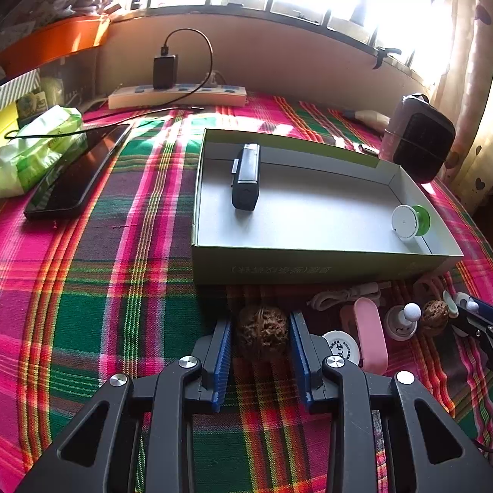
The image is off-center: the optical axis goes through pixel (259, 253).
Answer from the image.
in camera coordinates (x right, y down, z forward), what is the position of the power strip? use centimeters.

[-21.2, -27.7, 29.0]

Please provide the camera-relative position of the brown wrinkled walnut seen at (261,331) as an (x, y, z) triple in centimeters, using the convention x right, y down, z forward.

[0.1, 3.5, 10.6]

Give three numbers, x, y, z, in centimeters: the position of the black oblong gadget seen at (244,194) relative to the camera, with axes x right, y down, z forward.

[-1.1, -4.6, 16.7]

